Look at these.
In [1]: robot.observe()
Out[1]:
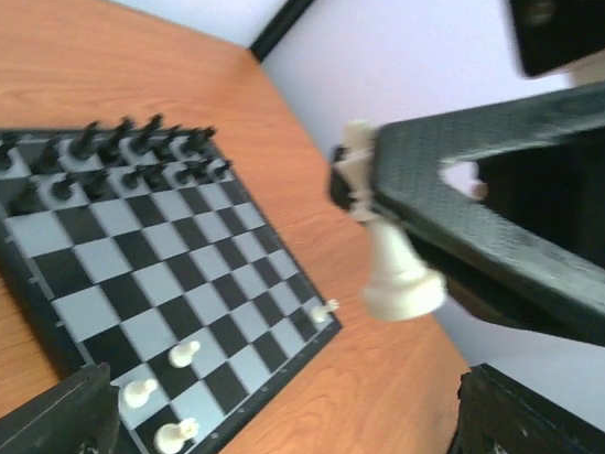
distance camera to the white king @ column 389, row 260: 105 millimeters
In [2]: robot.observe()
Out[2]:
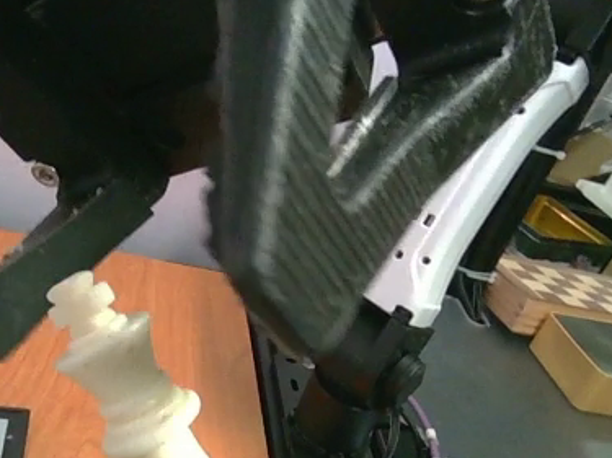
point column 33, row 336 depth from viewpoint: 521 millimeters
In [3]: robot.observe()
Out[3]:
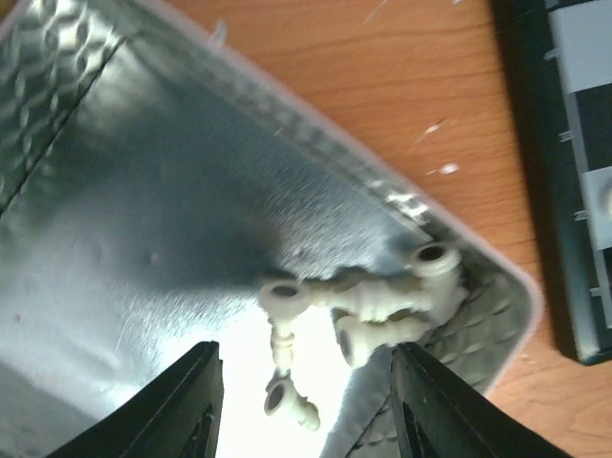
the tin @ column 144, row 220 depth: 149 millimeters
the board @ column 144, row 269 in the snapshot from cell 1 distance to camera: 328 millimeters
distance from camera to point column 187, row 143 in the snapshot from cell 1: 451 millimeters
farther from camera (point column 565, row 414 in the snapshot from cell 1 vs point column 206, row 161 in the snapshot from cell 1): point column 206, row 161 in the snapshot from cell 1
